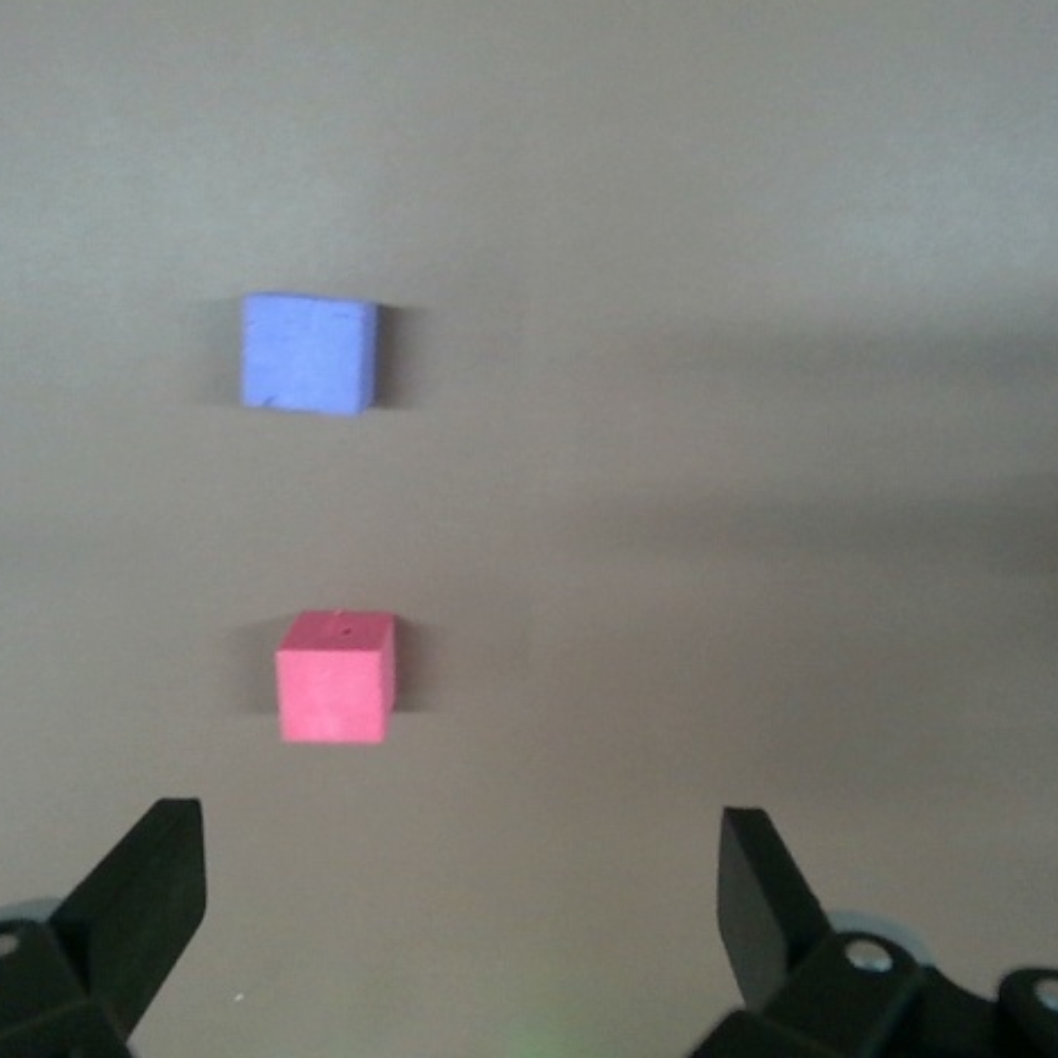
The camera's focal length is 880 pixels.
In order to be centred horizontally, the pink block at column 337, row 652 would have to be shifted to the right.
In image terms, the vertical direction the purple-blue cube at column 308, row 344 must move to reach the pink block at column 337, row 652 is down.
